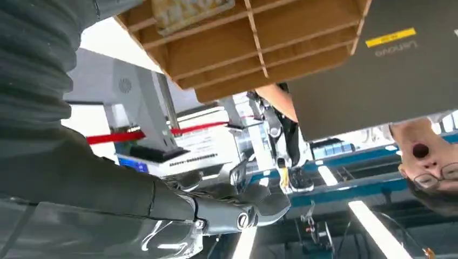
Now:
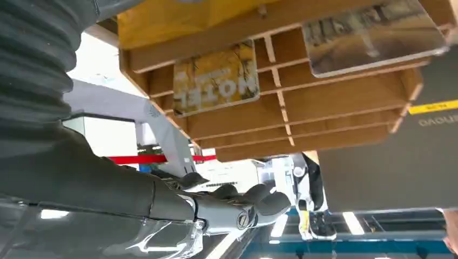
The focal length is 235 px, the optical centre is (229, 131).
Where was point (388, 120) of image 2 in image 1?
[346, 40]
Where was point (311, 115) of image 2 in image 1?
[280, 39]
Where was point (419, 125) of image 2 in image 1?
[376, 56]
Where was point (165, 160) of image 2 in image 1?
[143, 136]
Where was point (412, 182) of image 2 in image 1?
[371, 104]
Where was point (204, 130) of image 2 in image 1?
[183, 66]
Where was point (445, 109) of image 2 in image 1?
[396, 39]
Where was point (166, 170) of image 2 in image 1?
[145, 144]
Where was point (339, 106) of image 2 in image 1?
[304, 28]
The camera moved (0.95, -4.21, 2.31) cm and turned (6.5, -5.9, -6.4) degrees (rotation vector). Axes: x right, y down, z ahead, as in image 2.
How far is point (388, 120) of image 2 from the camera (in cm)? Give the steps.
In image 1: (346, 40)
Lens distortion: small
Corrected for the turn = (346, 40) rotated by (-6.5, 5.9, 6.4) degrees = (382, 80)
Parallax in y = 80 − 120 = -40 px
Pixels from centre = 80 − 131 = -51 px
Depth = (focal length × move down − pixels from centre × move ahead) ÷ parallax = (235 × (-4.21) − (-51) × 2.31) ÷ (-40) = (-989.35 − (-117.81)) ÷ (-40) = -871.54 ÷ (-40) = 21.8 cm
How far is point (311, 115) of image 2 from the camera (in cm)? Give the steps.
In image 1: (280, 39)
Lens distortion: small
Corrected for the turn = (280, 39) rotated by (-6.5, 5.9, 6.4) degrees = (312, 74)
Parallax in y = 74 − 115 = -41 px
Pixels from centre = 74 − 131 = -57 px
Depth = (focal length × move down − pixels from centre × move ahead) ÷ parallax = (235 × (-4.21) − (-57) × 2.31) ÷ (-41) = (-989.35 − (-131.67)) ÷ (-41) = -857.68 ÷ (-41) = 20.9 cm
